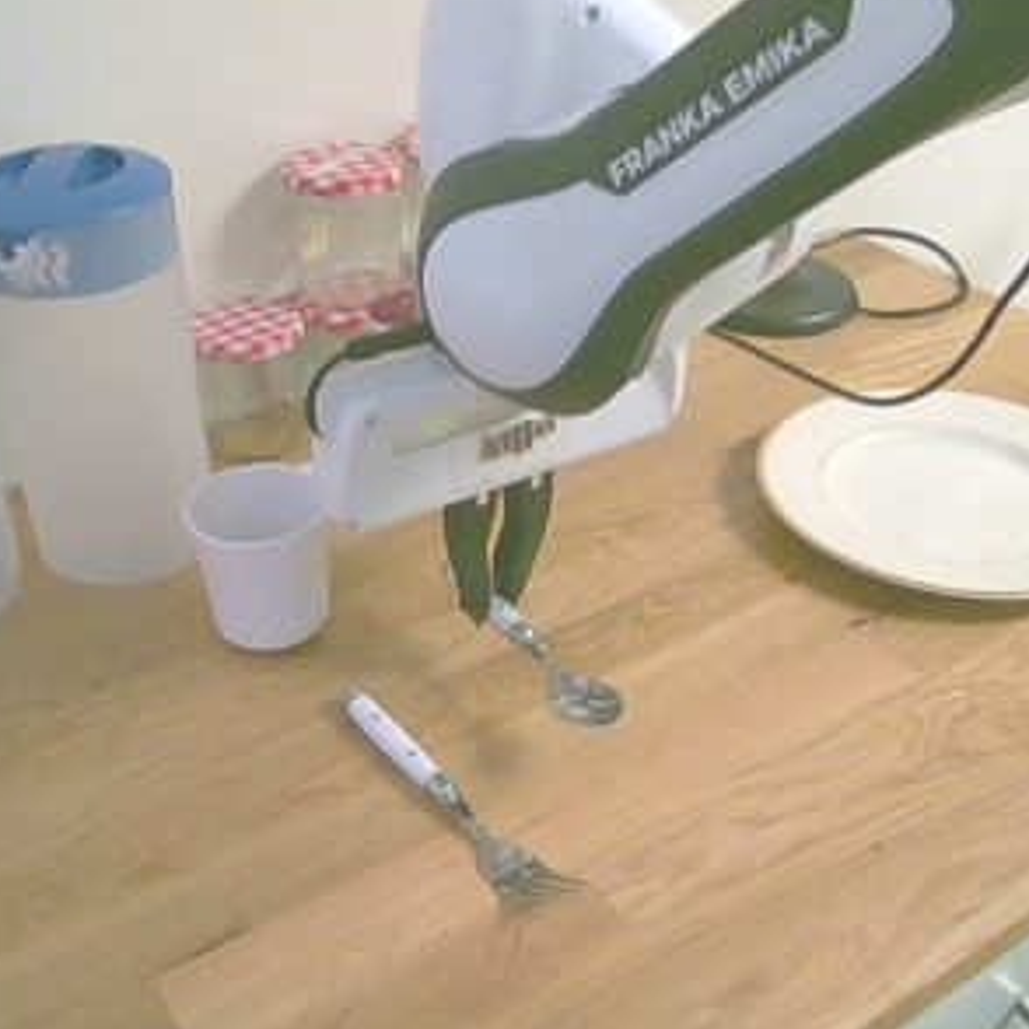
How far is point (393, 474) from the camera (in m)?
0.65
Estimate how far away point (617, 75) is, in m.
0.53
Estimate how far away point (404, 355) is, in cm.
62.2
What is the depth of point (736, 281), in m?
0.51
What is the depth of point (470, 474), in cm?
67.1
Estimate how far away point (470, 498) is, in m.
0.69
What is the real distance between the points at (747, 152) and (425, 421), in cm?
26.3
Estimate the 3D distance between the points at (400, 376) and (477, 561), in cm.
13.3
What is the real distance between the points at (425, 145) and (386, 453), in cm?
13.9
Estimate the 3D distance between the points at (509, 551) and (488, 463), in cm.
7.6
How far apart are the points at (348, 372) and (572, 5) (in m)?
0.18
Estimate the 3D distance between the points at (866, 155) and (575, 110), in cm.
18.2
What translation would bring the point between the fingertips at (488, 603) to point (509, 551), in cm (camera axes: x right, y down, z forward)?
1.1, -2.9, -3.0
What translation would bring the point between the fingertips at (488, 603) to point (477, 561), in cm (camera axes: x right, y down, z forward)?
-0.6, -2.3, -4.2
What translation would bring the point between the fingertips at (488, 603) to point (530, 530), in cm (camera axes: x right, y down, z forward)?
2.2, -4.0, -3.6
